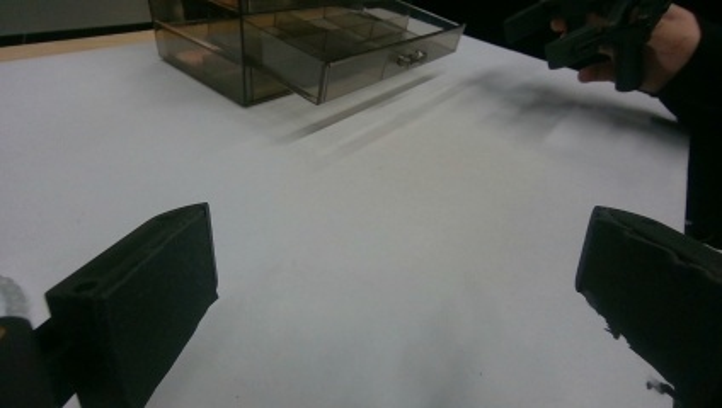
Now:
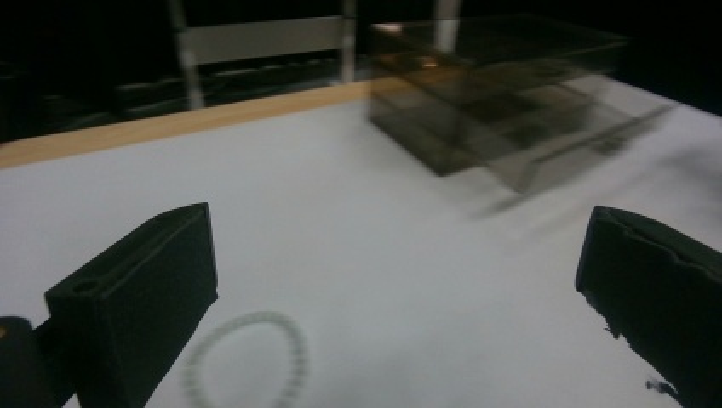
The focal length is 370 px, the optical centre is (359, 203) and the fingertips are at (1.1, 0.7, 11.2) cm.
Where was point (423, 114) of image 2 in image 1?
[215, 40]
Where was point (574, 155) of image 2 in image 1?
[371, 63]
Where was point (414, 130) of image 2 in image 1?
[210, 60]
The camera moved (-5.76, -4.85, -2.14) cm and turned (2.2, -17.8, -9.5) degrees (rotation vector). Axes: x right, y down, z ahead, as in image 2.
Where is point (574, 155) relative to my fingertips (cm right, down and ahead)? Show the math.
Same point in image 1: (371, 63)
Lens distortion: small
Without the rotation = (371, 63) rotated by (-2.2, 17.8, 9.5) degrees = (514, 84)
Shift in y = 84 - 155 = -71 px
Pixels from centre = 84 - 203 = -119 px
Depth = (focal length · move down - pixels from centre · move ahead) / shift = (370 · (-4.85) - (-119) · (-2.14)) / (-71) = (-1794.5 - 254.66) / (-71) = -2049.16 / (-71) = 28.9 cm
Right of the camera ≈ 17.0 cm
Down from the camera ≈ -3.8 cm
From the fingertips = (right, down, depth) - fingertips = (17.0, -3.8, 28.9) - (1.1, 0.7, 11.2) = (15.9, -4.5, 17.7) cm
Between the fingers? no
